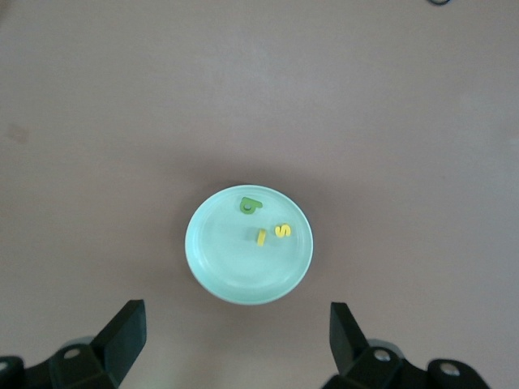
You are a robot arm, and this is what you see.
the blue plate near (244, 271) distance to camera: 51.4 centimeters.
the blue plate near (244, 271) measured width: 19.5 centimeters.
